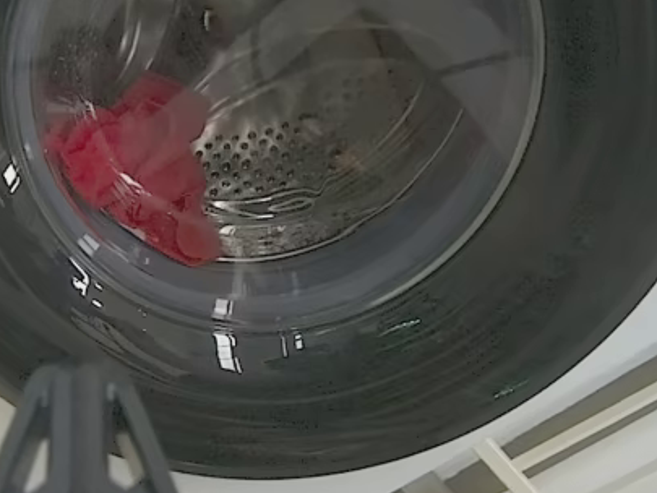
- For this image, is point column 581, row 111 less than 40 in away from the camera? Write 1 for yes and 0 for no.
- 1
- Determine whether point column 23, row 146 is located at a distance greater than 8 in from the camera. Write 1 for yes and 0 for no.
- 1
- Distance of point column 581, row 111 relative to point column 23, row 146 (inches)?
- About 12.0 in, straight-line.
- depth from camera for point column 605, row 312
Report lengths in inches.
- 19.5 in or so.
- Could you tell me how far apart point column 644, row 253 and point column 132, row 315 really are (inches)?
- Around 11.2 in, point to point.
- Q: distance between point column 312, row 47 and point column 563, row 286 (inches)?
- About 7.7 in apart.
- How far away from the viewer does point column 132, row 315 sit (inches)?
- 19.1 in from the camera.
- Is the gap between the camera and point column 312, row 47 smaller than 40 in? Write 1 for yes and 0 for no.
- 1
